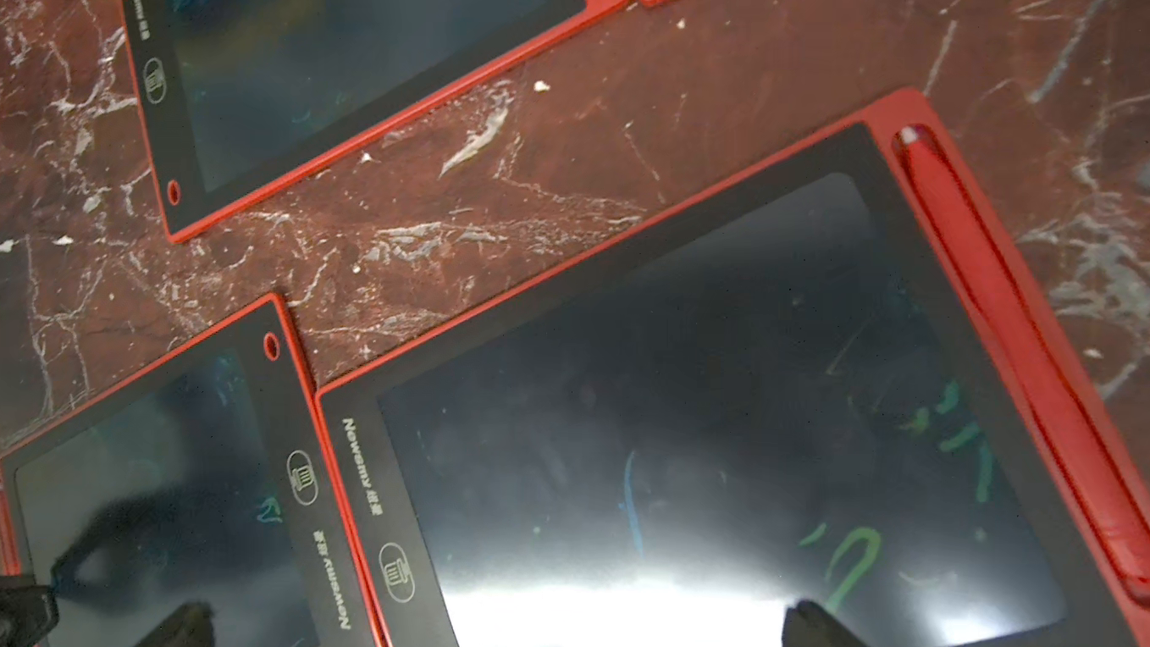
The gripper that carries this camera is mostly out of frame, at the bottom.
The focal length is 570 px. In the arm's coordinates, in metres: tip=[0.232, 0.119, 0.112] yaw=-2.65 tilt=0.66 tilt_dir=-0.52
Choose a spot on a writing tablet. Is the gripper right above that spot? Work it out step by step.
Writing tablet: pixel (724, 428)
Going straight down, the gripper lands at: (610, 498)
Gap right in the picture ≈ 0.035 m
Gap up in the picture ≈ 0.023 m
Picture right, in the arm's axes = (cos(yaw), sin(yaw)) = (cos(-2.65), sin(-2.65)) = (-0.882, -0.472)
Picture up, in the arm's axes = (-sin(yaw), cos(yaw)) = (0.472, -0.882)
Move = gap right × picture right + gap up × picture up = 0.035 × (-0.882, -0.472) + 0.023 × (0.472, -0.882) = (-0.020, -0.037) m
New position = tip + move = (0.232, 0.119) + (-0.020, -0.037) = (0.212, 0.082) m
Length of the move = √((-0.020)² + (-0.037)²) = 0.042 m
Lined up (within 0.02 m)? 0.042 ≥ 0.02, so no
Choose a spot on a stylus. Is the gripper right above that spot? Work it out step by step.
Stylus: pixel (1091, 473)
Going straight down, the gripper lands at: (610, 498)
Gap right in the picture ≈ 0.119 m
Gap up in the picture ≈ 0.017 m
Picture right, in the arm's axes = (cos(yaw), sin(yaw)) = (cos(-2.65), sin(-2.65)) = (-0.882, -0.472)
Picture up, in the arm's axes = (-sin(yaw), cos(yaw)) = (0.472, -0.882)
Move = gap right × picture right + gap up × picture up = 0.119 × (-0.882, -0.472) + 0.017 × (0.472, -0.882) = (-0.097, -0.071) m
New position = tip + move = (0.232, 0.119) + (-0.097, -0.071) = (0.135, 0.048) m
Length of the move = √((-0.097)² + (-0.071)²) = 0.120 m
Lined up (within 0.02 m)? 0.120 ≥ 0.02, so no
